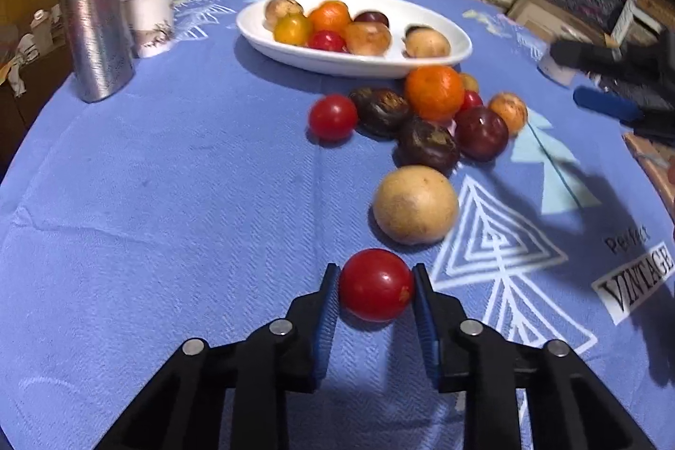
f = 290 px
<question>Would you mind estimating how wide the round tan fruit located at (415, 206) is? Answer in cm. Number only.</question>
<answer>4.3</answer>
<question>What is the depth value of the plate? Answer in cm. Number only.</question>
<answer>20.1</answer>
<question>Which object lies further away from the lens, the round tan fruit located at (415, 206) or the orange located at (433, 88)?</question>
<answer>orange</answer>
